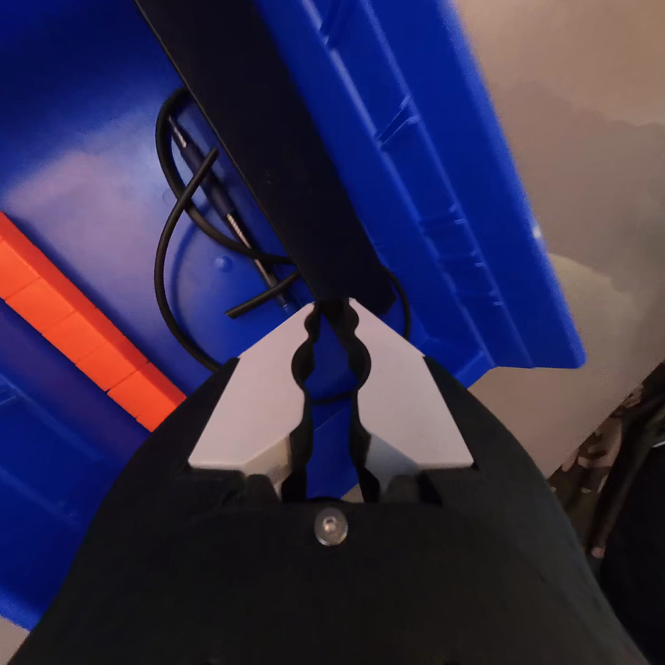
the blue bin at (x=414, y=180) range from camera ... 135 millimetres.
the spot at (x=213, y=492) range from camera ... 58 millimetres.
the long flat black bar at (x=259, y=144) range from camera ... 123 millimetres.
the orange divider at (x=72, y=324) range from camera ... 139 millimetres.
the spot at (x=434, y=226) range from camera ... 143 millimetres.
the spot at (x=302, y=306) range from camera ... 191 millimetres.
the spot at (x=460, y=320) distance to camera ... 175 millimetres.
